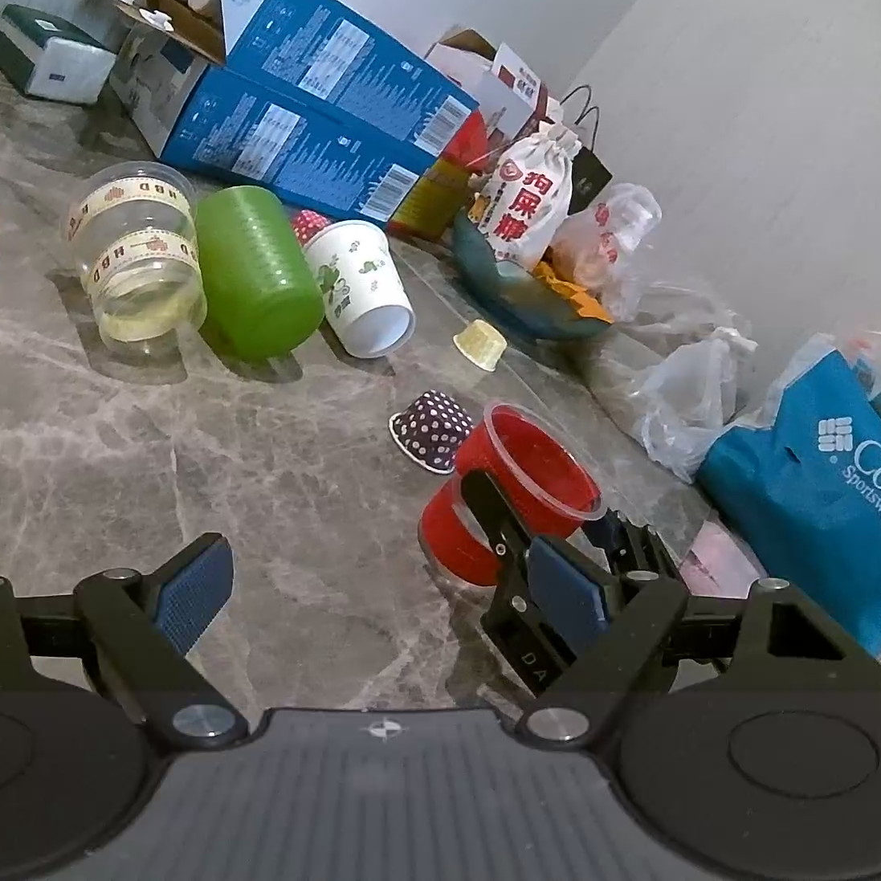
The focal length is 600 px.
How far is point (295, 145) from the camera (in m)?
0.530
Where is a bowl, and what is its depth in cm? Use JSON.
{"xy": [519, 299], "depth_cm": 64.6}
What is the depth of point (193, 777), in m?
0.049
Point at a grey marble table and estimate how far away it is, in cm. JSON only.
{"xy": [18, 446], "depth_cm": 18.7}
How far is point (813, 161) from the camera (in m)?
0.773
